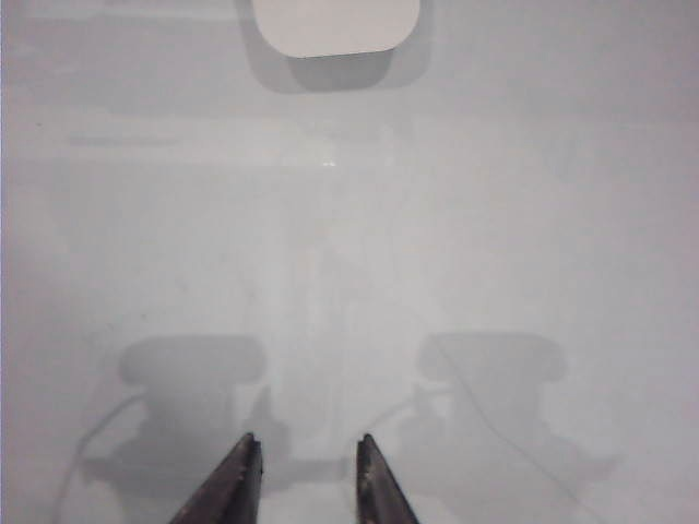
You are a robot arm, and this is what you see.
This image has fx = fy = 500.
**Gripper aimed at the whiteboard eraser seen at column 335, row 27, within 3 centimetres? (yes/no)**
no

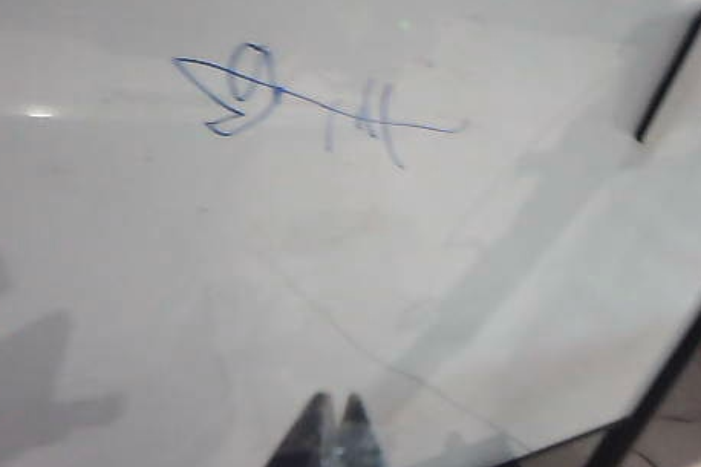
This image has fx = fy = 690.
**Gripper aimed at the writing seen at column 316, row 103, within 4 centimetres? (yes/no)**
no

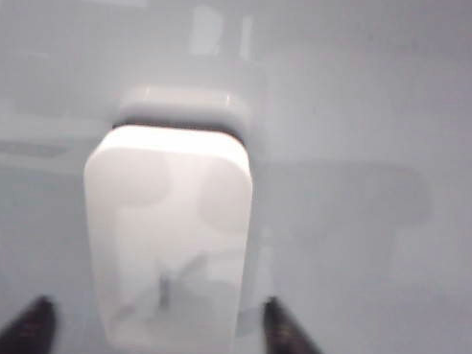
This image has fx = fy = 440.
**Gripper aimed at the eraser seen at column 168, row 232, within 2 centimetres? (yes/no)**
no

